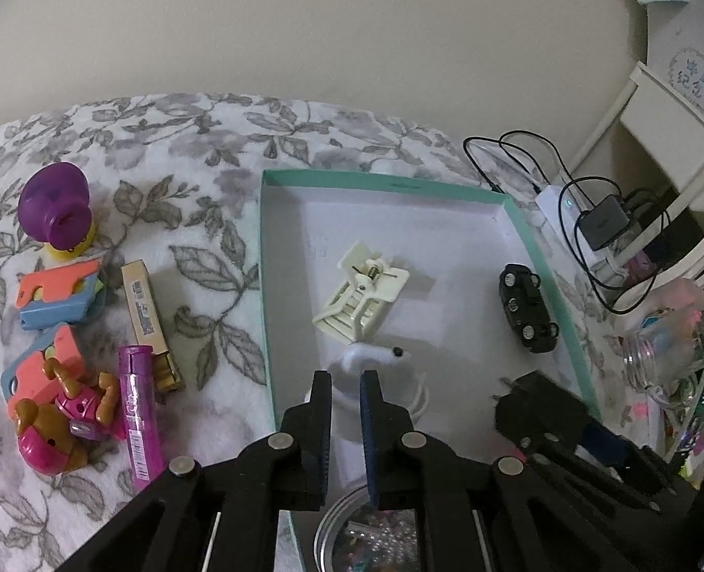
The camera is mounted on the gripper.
Estimate the distance from the camera to the cream hair clip at x=361, y=292. 162 mm
Depth order question: does the round tin at x=370, y=558 come after the overturned black toy car at x=528, y=308 going away from the camera? Answer yes or no. no
How far is the spot at x=138, y=465 from me, looking through this camera? 109 mm
